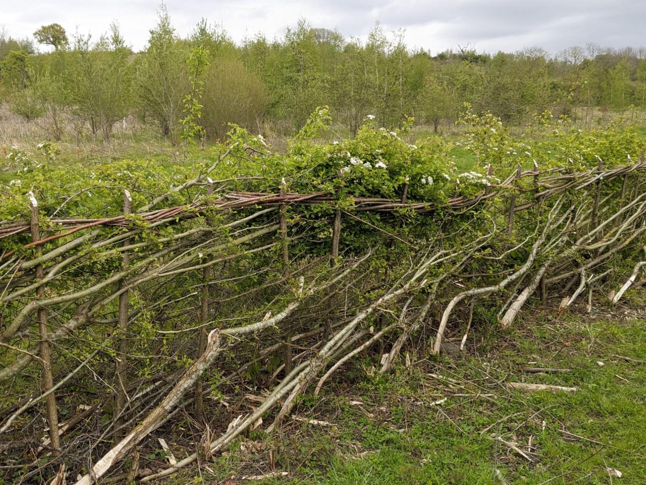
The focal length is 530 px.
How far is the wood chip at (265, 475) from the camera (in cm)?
300.0
